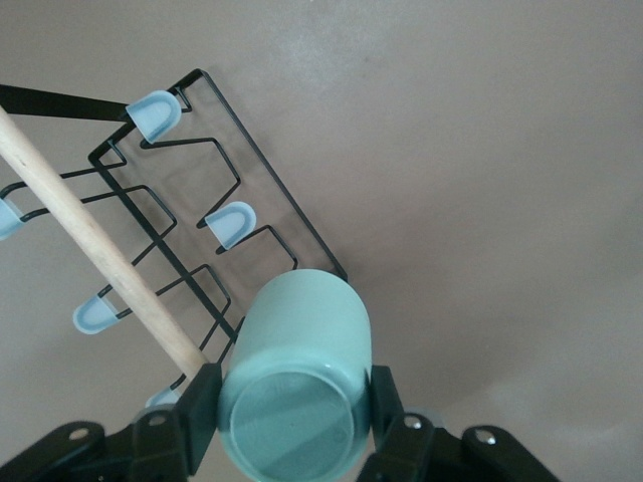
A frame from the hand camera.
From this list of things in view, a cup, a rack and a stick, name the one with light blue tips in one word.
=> Rack
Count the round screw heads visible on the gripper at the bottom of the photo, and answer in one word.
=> Four
Seen from the camera, which is farther off, the rod at (95, 241) or the cup at (296, 382)?
=> the rod
Please tell me the depth of point (383, 245) as seen from the camera. Measure in cm.
=> about 36.1 cm
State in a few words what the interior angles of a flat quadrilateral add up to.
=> 360 degrees
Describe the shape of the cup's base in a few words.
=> Round, like a circle
